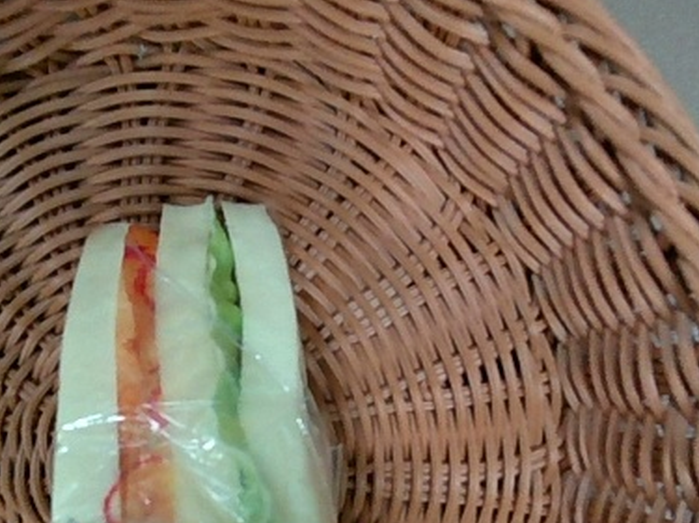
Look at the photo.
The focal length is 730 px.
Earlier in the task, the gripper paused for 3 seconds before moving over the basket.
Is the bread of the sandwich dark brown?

No, the bread is pale, close to white.

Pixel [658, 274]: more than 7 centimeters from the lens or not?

Yep.

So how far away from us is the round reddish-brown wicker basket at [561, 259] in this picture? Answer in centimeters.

17.4 centimeters.

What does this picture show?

A plastic-wrapped sandwich with orange and green fillings lies in a brown woven basket.

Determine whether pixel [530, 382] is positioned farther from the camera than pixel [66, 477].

Yep.

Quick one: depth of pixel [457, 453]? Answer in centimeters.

19.0 centimeters.

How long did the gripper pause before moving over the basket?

3 seconds

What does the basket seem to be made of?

It seems to be made of woven wicker or a similar material.

